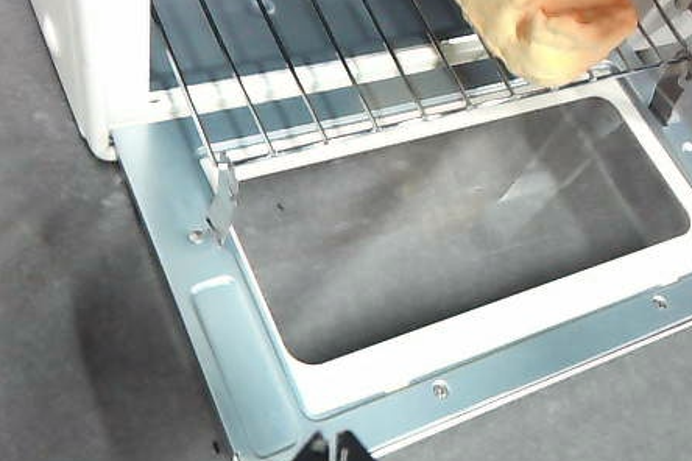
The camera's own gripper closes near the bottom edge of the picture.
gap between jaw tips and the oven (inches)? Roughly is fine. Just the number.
9

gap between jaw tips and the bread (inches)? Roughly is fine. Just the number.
10

